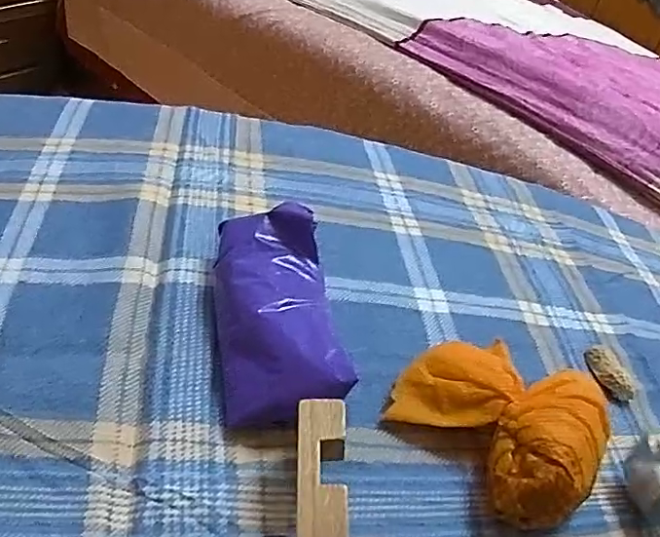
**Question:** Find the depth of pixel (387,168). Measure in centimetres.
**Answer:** Looks like 29.8 cm.

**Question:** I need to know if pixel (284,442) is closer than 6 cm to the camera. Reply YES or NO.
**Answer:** NO

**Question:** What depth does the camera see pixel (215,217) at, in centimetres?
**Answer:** It's about 22.5 cm away.

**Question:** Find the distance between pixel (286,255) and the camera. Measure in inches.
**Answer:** About 7.1 in from the camera.

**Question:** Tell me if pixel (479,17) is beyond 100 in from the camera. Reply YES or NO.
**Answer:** NO

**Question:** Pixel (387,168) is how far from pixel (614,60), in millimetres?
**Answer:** Best guess: 1311 mm.

